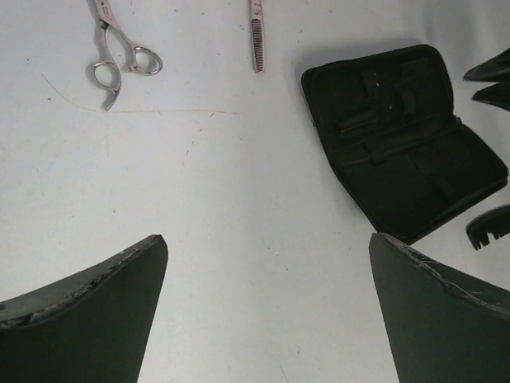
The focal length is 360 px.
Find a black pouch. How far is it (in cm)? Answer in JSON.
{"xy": [417, 168], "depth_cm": 40.7}
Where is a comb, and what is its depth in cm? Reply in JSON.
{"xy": [500, 222], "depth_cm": 47.1}
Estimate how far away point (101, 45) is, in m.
0.31
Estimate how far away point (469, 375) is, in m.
0.08
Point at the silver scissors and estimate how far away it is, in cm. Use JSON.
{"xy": [106, 18], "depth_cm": 30.8}
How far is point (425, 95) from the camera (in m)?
0.44
